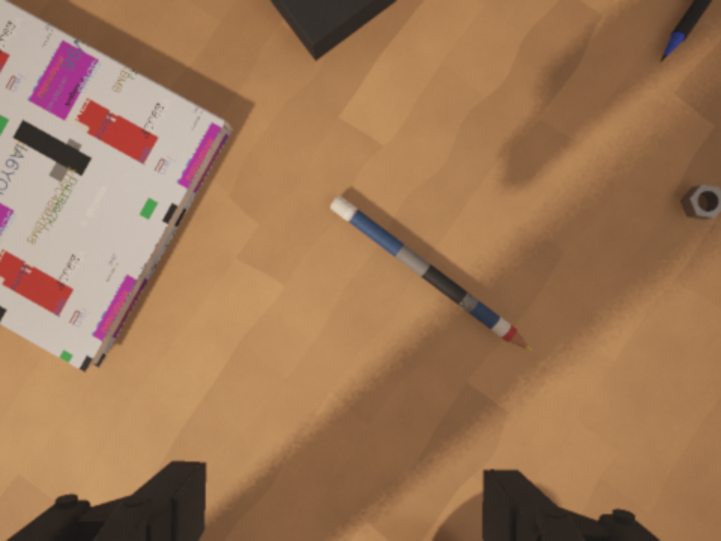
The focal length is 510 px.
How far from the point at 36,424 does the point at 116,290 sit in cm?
8.9

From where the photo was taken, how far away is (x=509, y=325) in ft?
0.886

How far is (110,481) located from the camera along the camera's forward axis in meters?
0.273

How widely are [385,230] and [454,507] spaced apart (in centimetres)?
15.1

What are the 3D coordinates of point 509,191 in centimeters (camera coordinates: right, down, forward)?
(8.0, -4.2, 27.8)

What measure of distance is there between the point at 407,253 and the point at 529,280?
0.068m

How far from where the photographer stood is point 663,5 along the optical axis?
0.923 feet

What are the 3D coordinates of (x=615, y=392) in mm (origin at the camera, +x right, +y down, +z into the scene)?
(135, 65, 277)

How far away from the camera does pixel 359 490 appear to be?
27.4 cm

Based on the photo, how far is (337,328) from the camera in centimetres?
27.6

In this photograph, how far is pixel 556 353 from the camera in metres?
0.277

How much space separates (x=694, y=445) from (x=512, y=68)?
0.222 m

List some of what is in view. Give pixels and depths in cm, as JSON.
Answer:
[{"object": "nut", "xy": [711, 197], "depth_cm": 27.6}, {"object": "pen", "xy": [427, 272], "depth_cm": 26.8}, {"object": "book", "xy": [23, 167], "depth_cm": 26.0}]

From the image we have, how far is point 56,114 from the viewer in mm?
261

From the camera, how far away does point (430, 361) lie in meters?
0.276
